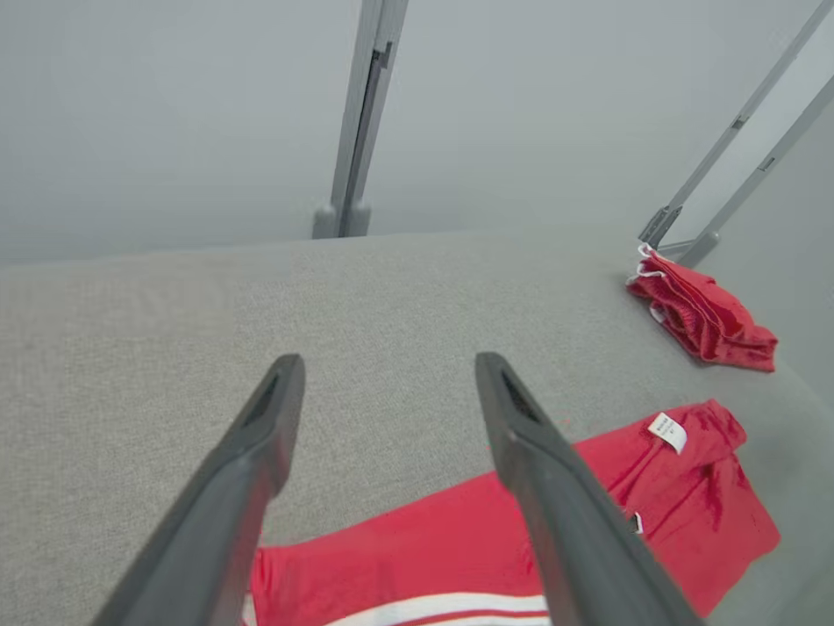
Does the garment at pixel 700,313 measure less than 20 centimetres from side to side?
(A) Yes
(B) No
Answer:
A
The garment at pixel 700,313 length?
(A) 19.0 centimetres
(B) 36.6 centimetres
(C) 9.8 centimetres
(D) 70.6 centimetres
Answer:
A
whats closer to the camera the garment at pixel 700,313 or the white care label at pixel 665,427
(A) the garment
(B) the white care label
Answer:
B
